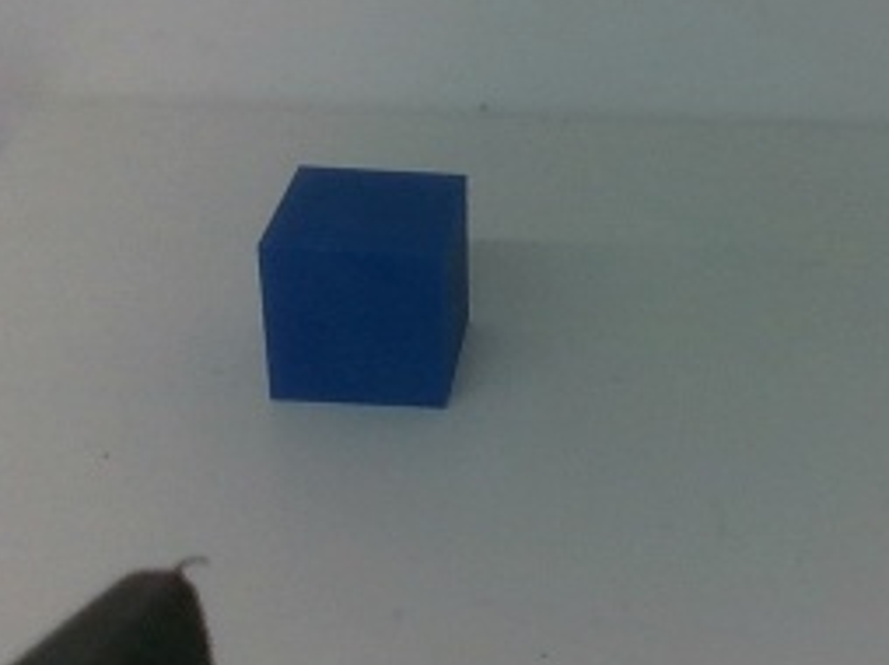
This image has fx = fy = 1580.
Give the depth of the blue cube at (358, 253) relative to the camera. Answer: 43.0cm
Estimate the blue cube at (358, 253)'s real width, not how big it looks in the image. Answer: 5.6cm
